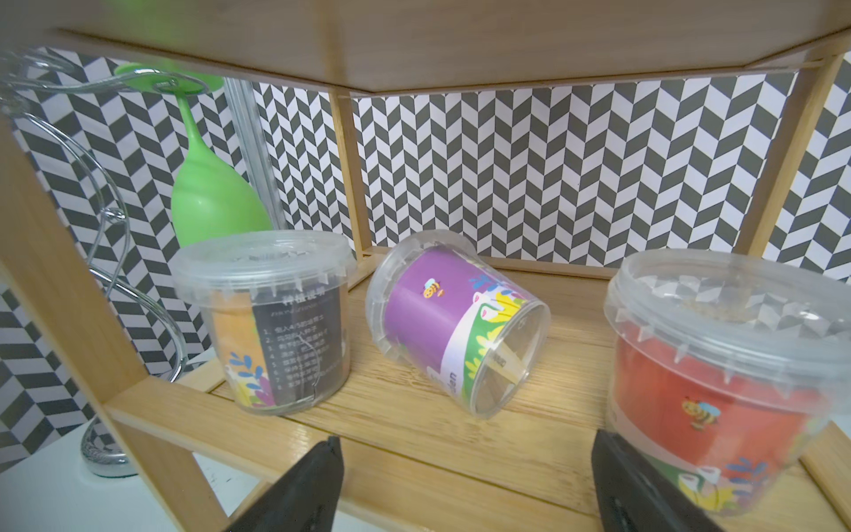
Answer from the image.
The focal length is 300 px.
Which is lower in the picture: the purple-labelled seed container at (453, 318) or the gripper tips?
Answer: the gripper tips
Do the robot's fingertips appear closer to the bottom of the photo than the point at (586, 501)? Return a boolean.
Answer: false
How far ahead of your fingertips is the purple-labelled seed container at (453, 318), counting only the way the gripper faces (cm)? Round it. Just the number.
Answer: 4
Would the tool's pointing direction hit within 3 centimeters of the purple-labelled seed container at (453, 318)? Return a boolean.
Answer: true
